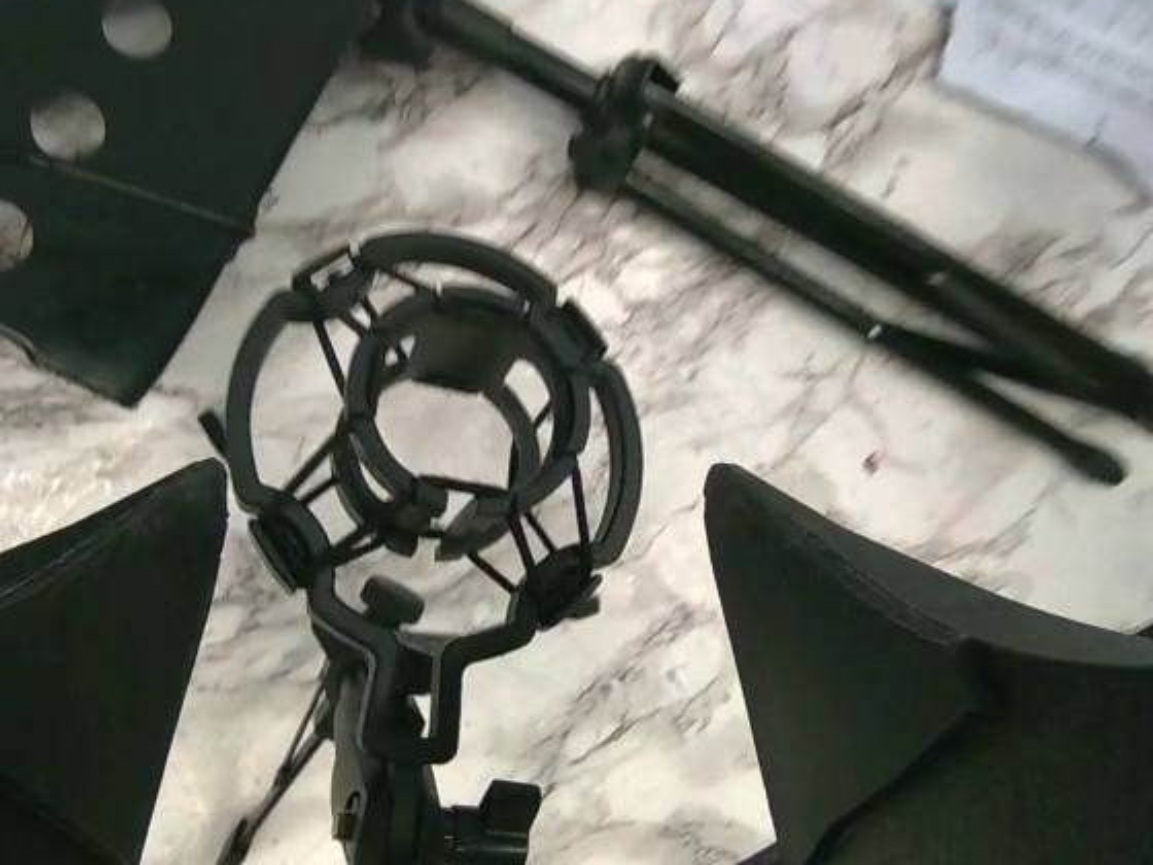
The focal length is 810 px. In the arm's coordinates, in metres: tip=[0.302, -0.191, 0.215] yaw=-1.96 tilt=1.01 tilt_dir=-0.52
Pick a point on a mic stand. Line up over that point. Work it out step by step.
Mic stand: pixel (633, 112)
Spot straight below the gripper: (389, 483)
Offset right in the image ≈ 0.090 m
Offset up in the image ≈ 0.149 m
Image right, in the arm's axes = (cos(yaw), sin(yaw)) = (cos(-1.96), sin(-1.96)) = (-0.379, -0.925)
Image up, in the arm's axes = (-sin(yaw), cos(yaw)) = (0.925, -0.379)
Move = offset right * image right + offset up * image up = 0.090 * (-0.379, -0.925) + 0.149 * (0.925, -0.379) = (0.104, -0.140) m
Target = tip + move = (0.302, -0.191) + (0.104, -0.140) = (0.406, -0.331) m
Distance to move = sqrt(0.104^2 + (-0.140)^2) = 0.174 m
Lined up to begin with (within 0.02 m)? 0.174 >= 0.02, so no
